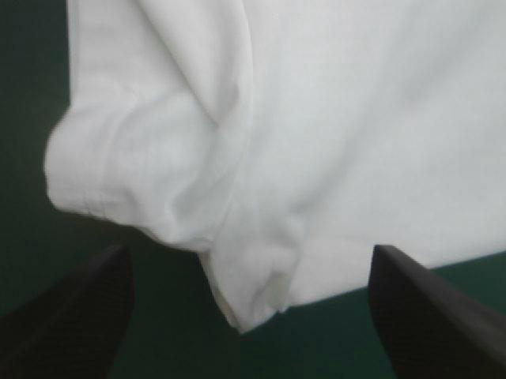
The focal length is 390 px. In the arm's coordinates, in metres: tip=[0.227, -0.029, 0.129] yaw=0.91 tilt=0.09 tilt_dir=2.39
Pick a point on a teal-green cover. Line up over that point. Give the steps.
Teal-green cover: at (24, 118)
Where the gripper would land: (251, 214)
Offset right in the image ~ -0.090 m
Offset up in the image ~ 0.043 m
Image right, in the arm's axes = (cos(yaw), sin(yaw)) = (cos(0.91), sin(0.91)) = (0.614, 0.790)
Image up, in the arm's axes = (-sin(yaw), cos(yaw)) = (-0.790, 0.614)
Move = offset right * image right + offset up * image up = -0.090 * (0.614, 0.790) + 0.043 * (-0.790, 0.614) = (-0.089, -0.045) m
Goal = tip + move = (0.227, -0.029) + (-0.089, -0.045) = (0.138, -0.074) m
Distance to move = sqrt((-0.089)**2 + (-0.045)**2) = 0.100 m
Lined up before moving (within 0.02 m)? 0.100 >= 0.02, so no
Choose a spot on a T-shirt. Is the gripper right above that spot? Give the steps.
T-shirt: at (355, 118)
Where the gripper would land: (251, 214)
Offset right in the image ~ 0.043 m
Offset up in the image ~ 0.039 m
Image right, in the arm's axes = (cos(yaw), sin(yaw)) = (cos(0.91), sin(0.91)) = (0.614, 0.790)
Image up, in the arm's axes = (-sin(yaw), cos(yaw)) = (-0.790, 0.614)
Move = offset right * image right + offset up * image up = 0.043 * (0.614, 0.790) + 0.039 * (-0.790, 0.614) = (-0.004, 0.058) m
Goal = tip + move = (0.227, -0.029) + (-0.004, 0.058) = (0.223, 0.029) m
Distance to move = sqrt((-0.004)**2 + 0.058**2) = 0.058 m
Lined up (within 0.02 m)? 0.058 >= 0.02, so no
